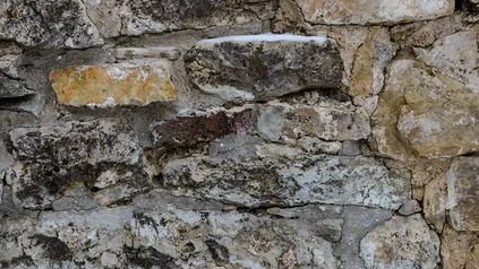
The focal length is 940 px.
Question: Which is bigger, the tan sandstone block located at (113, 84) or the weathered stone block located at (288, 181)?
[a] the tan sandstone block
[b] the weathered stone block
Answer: [b]

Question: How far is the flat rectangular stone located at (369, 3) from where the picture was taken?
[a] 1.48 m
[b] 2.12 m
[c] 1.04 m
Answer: [b]

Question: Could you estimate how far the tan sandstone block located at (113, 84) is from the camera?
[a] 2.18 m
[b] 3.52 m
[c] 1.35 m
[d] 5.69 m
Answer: [a]

